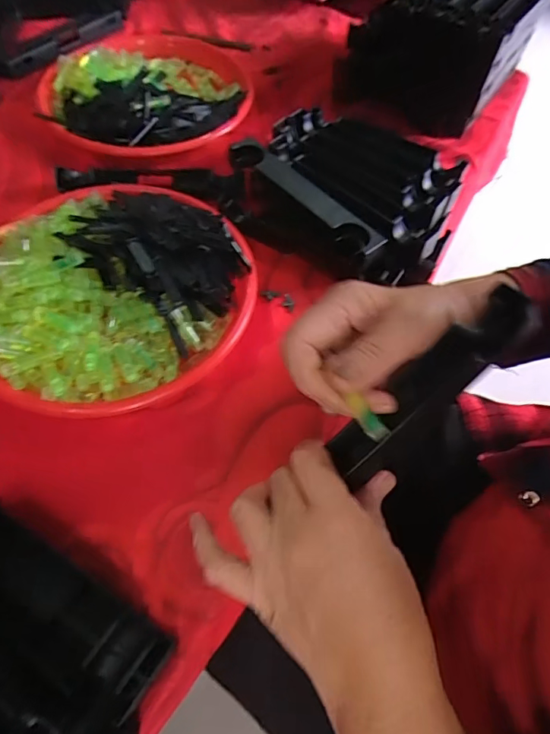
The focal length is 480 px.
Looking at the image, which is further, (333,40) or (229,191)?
(333,40)

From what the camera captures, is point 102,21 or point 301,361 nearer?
point 301,361

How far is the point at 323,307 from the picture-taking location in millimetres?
274

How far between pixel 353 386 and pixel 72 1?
775 mm

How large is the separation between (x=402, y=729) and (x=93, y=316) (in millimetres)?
347

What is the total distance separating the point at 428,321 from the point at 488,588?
0.193m

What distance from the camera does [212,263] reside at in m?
0.423

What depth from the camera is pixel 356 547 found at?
23.9 cm

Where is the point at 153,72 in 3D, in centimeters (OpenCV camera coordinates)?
(-15.7, -37.8, 61.5)

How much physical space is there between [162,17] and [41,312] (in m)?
0.597

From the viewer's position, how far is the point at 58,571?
1.052 ft

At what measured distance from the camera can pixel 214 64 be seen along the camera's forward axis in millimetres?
639

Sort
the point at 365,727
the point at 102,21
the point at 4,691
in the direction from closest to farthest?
the point at 365,727 → the point at 4,691 → the point at 102,21

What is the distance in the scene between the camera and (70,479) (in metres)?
0.361

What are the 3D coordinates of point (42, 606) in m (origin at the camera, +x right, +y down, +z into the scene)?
(-0.146, 0.150, 0.300)

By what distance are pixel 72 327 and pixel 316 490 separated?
24.7 cm

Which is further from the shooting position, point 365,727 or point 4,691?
point 4,691

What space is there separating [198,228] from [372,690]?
367 millimetres

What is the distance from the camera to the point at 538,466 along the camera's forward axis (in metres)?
0.363

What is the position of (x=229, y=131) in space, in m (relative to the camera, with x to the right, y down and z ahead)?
(-0.054, -0.276, 0.561)

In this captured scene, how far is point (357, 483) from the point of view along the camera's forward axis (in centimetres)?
29.6

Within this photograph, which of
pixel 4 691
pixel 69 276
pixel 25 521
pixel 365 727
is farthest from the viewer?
pixel 69 276

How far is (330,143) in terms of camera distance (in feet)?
1.603
